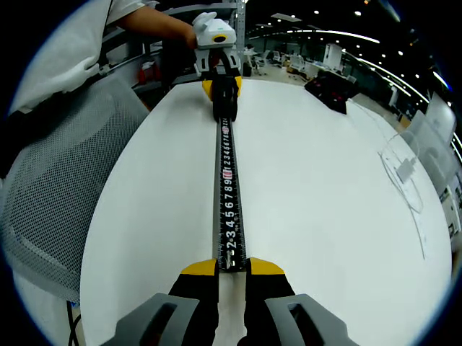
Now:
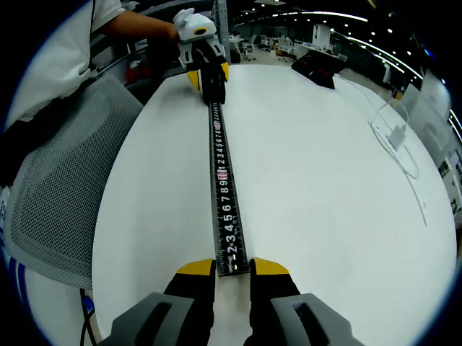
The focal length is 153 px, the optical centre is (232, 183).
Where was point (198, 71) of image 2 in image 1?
[211, 81]
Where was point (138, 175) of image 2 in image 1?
[137, 188]
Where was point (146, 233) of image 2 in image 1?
[140, 254]
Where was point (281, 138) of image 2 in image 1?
[291, 165]
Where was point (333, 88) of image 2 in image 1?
[344, 113]
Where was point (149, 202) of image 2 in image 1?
[145, 222]
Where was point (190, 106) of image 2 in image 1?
[199, 118]
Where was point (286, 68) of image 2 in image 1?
[299, 87]
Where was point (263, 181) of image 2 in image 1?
[270, 212]
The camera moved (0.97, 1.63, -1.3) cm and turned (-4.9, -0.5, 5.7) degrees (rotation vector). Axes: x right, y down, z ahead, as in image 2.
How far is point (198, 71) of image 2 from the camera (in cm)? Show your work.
In image 1: (211, 81)
Lens distortion: too large to triangulate
Depth: about 26.7 cm
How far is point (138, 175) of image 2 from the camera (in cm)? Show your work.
In image 1: (137, 188)
Lens distortion: too large to triangulate
Depth: about 19.0 cm
